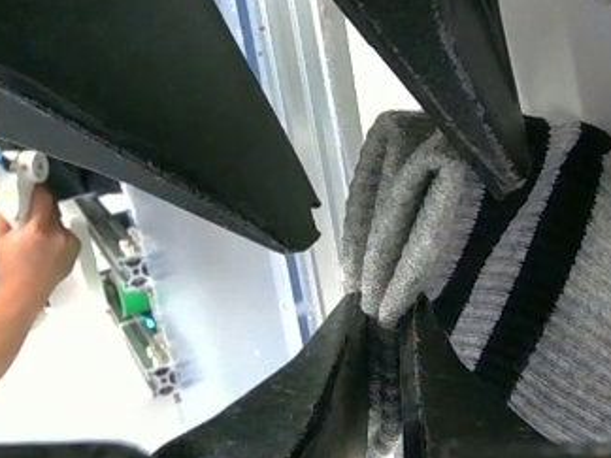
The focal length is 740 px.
Can you tell how far point (x=74, y=387) is from the camera? (in centimetres) Approximately 97.6 centimetres.
Can you tell how far point (x=40, y=16) is from the camera? (in centimetres) Approximately 10.4 centimetres.
Can you tell how far point (x=264, y=127) is from the camera? (in centimetres) Approximately 14.2 centimetres.
